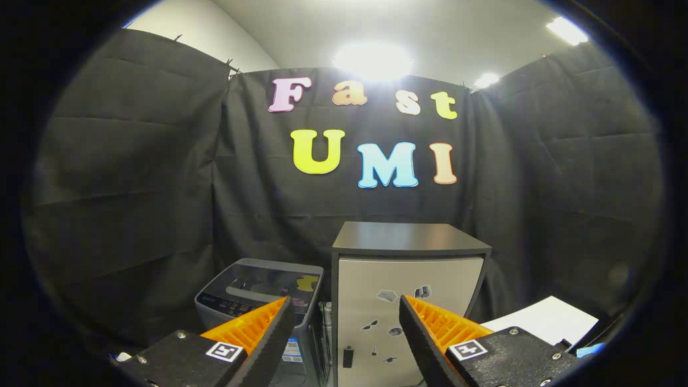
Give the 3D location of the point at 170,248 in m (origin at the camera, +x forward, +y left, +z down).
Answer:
(0.773, 0.855, 0.282)

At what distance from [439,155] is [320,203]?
0.810 m

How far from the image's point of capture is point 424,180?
1.248 m

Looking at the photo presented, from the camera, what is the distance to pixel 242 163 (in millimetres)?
1133

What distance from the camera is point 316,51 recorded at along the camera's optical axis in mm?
2119

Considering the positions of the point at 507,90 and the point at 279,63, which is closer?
the point at 507,90

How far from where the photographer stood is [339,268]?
0.445 m

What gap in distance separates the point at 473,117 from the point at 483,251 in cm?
133.2

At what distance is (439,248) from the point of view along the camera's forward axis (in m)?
0.447

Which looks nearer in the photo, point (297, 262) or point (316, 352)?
point (316, 352)

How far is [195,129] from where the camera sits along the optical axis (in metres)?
0.912

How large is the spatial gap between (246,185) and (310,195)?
376 mm

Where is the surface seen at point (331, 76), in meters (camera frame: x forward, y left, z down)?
(1.285, 0.093, -0.927)

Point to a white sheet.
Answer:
(547, 320)

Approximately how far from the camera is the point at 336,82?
1.288 meters

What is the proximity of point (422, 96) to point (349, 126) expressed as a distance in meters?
0.602

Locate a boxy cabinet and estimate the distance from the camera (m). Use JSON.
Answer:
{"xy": [372, 276], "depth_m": 0.442}

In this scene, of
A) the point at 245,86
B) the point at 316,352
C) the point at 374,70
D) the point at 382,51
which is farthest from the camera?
the point at 382,51

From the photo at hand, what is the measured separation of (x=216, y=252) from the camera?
105.3cm
